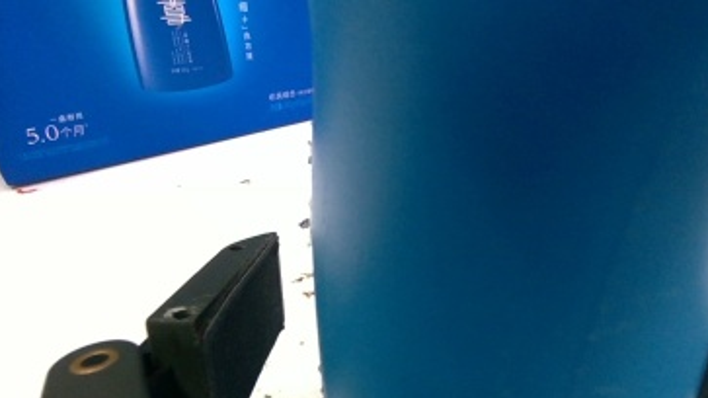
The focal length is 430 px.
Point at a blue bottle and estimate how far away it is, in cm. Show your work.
Location: (174, 26)
Opposite edges: (134, 48), (222, 35)
Apparent size = √((222 - 134)² + (48 - 35)²) = 89 px
Physical size ≈ 6.1 cm
Depth = focal length · physical size / apparent size = 430 · 6.1 / 89 = 29.5 cm
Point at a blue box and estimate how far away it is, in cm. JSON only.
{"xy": [125, 80], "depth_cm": 28.8}
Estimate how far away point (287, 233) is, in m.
0.237
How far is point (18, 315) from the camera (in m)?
0.178
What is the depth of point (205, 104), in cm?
33.0
